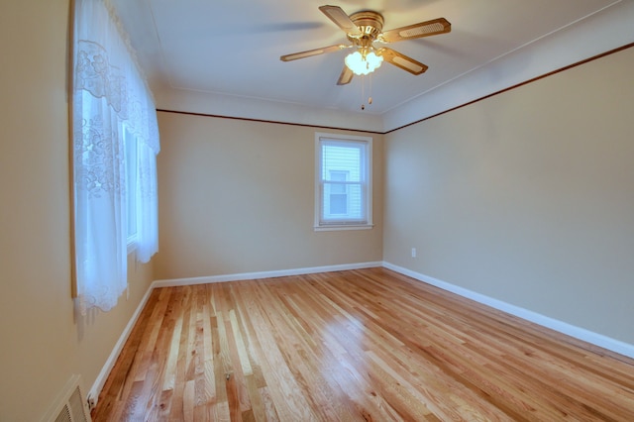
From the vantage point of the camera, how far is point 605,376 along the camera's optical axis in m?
1.89

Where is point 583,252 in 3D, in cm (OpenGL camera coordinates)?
(219, -34, -240)

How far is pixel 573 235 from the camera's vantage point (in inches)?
97.4

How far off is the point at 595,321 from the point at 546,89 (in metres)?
2.00

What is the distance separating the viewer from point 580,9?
2127 mm

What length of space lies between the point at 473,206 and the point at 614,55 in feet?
5.48

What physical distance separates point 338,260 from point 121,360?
314 centimetres

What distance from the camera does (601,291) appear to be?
7.55ft

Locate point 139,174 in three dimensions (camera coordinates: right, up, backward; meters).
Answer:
(-1.61, 0.33, -2.65)

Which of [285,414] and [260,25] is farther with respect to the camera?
[260,25]

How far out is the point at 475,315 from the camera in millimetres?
2887

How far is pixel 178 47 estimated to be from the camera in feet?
8.74

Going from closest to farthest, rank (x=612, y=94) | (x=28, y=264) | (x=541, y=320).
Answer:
(x=28, y=264)
(x=612, y=94)
(x=541, y=320)

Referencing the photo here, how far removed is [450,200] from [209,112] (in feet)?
10.9

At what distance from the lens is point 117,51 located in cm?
186

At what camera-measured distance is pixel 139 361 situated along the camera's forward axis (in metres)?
2.03

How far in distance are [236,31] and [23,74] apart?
1.74 metres

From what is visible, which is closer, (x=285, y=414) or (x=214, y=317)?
(x=285, y=414)

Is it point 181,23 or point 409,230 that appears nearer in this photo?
point 181,23

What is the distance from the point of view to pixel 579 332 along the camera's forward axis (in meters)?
2.43

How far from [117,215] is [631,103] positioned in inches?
142

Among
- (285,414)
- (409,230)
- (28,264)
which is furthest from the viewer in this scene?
(409,230)

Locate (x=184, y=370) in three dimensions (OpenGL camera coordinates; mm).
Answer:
(-870, -1052, -1923)
